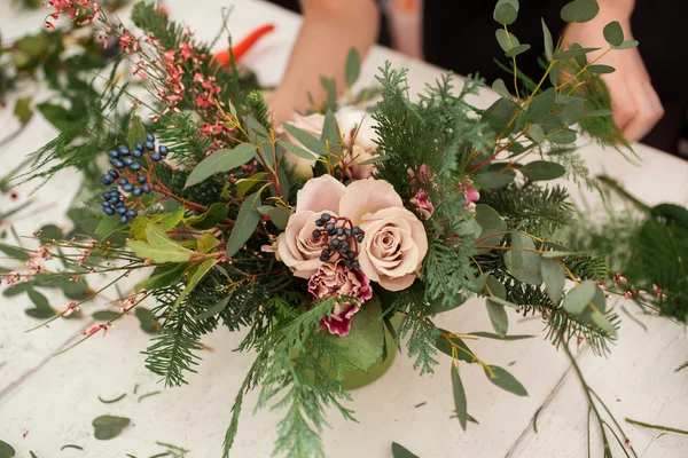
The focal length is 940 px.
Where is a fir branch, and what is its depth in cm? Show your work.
Pixel: (174, 338)
Edges: (172, 386), (177, 286)
Span in pixels = √((177 - 172)² + (386 - 286)²) = 100 px
True span ≈ 8.9 cm
Depth = focal length · true span / span in pixels = 940 · 8.9 / 100 = 83.7 cm
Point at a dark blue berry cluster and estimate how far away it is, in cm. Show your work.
Pixel: (123, 182)
Edges: (110, 214), (149, 134)
Span in pixels = √((149 - 110)² + (214 - 134)²) = 89 px
True span ≈ 7.2 cm
Depth = focal length · true span / span in pixels = 940 · 7.2 / 89 = 76.0 cm
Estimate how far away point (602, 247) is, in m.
1.068
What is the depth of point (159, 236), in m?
0.744
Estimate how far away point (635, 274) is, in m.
1.035
